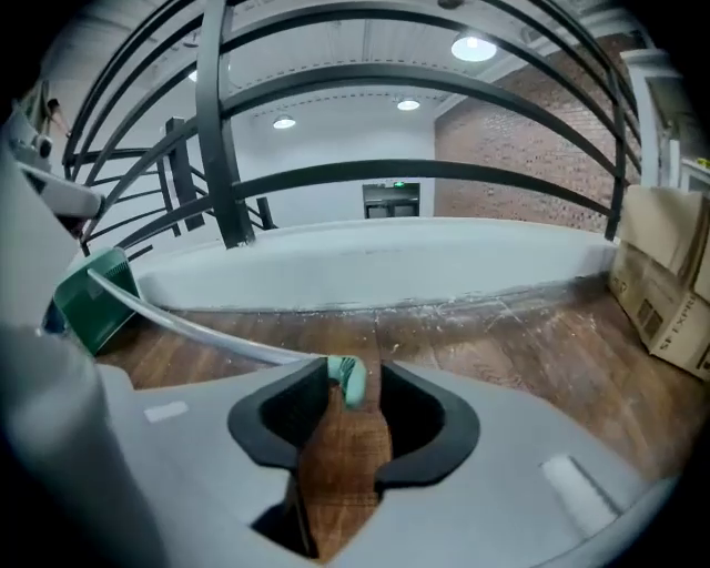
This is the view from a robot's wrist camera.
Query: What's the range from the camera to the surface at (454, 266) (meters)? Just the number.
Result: 0.256
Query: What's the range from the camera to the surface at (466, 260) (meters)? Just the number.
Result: 0.252
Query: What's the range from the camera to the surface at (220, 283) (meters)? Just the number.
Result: 0.293
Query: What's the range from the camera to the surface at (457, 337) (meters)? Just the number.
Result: 0.194
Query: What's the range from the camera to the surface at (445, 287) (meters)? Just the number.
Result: 0.265
